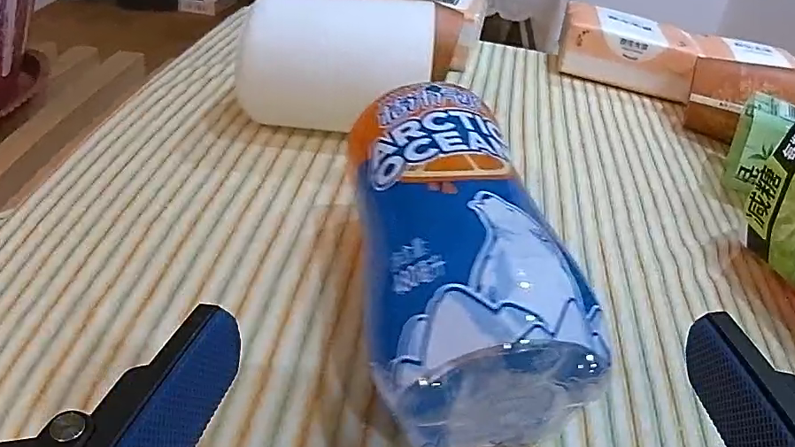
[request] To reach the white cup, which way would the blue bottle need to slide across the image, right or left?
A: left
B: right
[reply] A
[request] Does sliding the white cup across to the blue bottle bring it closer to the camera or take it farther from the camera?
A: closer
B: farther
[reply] A
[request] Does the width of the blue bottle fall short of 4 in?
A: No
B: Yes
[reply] B
